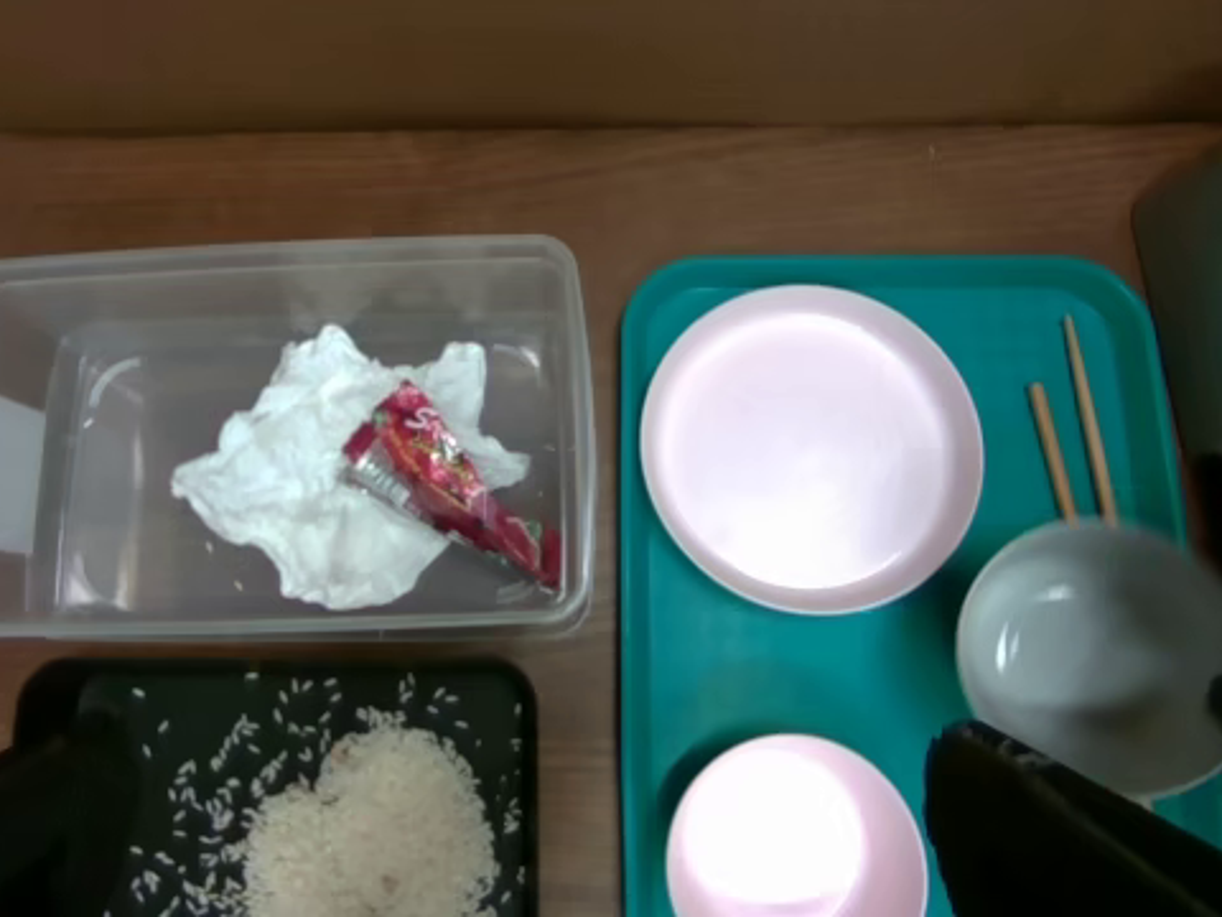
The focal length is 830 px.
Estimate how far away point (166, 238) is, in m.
0.527
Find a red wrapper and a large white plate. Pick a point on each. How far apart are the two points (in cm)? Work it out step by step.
Red wrapper: at (413, 469), depth ≈ 42.8 cm
Large white plate: at (808, 416), depth ≈ 47.7 cm
Offset across the image ≈ 22.2 cm
Depth offset = 47.7 - 42.8 = 4.9 cm
Straight-line distance = √(offset across the image² + depth offset²) = √(22.2² + 4.9²) = 22.7 cm
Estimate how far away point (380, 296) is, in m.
0.451
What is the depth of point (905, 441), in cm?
47.1
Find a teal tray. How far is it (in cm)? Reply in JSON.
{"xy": [742, 673], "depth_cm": 44.9}
